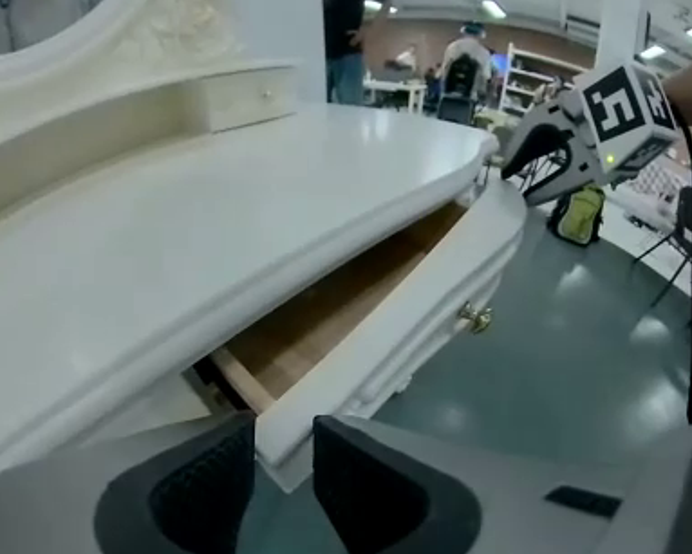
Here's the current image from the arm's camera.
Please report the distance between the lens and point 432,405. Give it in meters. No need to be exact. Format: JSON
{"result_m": 0.83}
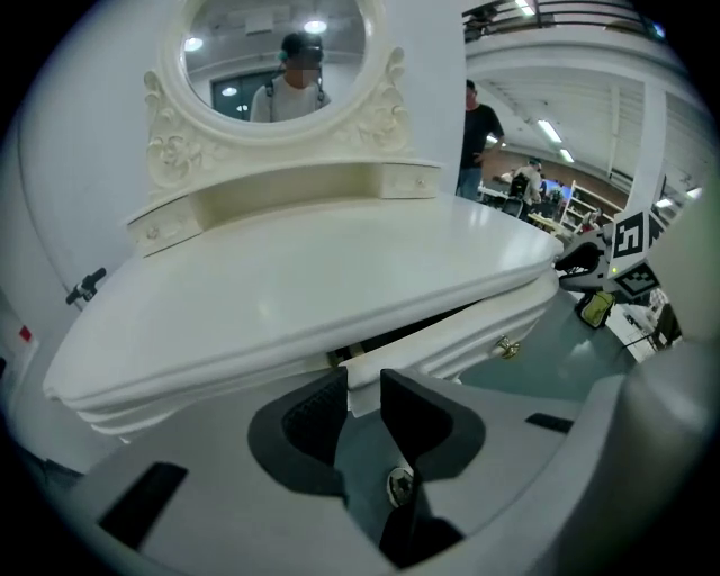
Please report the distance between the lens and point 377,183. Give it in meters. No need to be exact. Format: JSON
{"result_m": 0.35}
